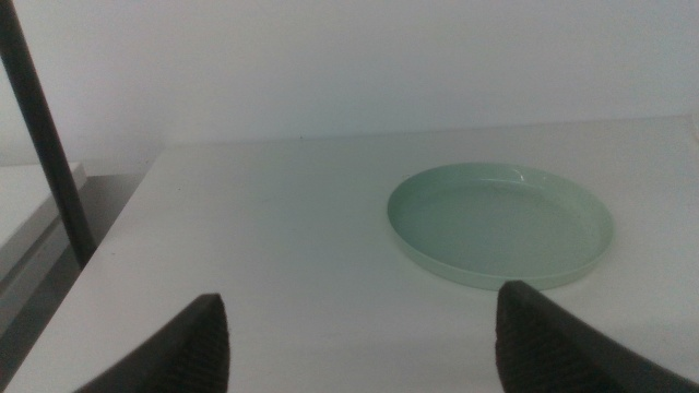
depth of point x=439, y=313 around 34.5 cm
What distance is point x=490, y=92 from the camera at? around 61.0 cm
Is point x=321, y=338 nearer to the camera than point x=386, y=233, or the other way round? point x=321, y=338
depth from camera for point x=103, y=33 around 55.9 cm
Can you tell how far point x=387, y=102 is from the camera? around 61.2 cm
